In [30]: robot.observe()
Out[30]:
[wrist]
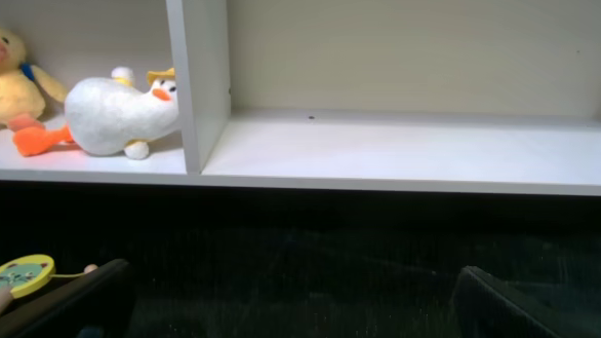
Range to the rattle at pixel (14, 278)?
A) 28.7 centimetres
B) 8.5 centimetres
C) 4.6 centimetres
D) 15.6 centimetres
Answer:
A) 28.7 centimetres
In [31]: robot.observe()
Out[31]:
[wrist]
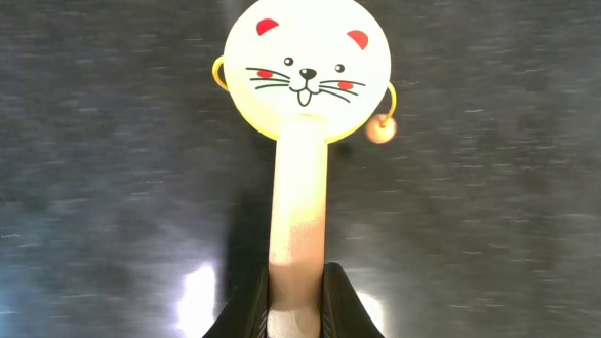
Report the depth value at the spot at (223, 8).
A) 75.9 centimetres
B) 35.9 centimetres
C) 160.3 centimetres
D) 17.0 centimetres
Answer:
D) 17.0 centimetres
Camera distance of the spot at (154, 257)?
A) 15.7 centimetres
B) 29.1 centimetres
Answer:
A) 15.7 centimetres
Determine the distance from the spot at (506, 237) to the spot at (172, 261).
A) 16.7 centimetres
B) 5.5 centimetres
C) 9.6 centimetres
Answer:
A) 16.7 centimetres
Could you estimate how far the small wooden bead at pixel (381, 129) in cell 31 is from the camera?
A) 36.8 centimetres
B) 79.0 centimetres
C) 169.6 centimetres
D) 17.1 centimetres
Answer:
D) 17.1 centimetres
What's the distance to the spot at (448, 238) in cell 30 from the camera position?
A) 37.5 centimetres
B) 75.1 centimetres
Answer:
A) 37.5 centimetres
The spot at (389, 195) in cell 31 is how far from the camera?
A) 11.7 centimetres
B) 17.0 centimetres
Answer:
B) 17.0 centimetres
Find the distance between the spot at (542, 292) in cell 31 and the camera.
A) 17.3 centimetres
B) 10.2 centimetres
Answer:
A) 17.3 centimetres
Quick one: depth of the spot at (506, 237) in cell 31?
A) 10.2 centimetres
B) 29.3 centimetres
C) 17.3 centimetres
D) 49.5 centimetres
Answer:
C) 17.3 centimetres
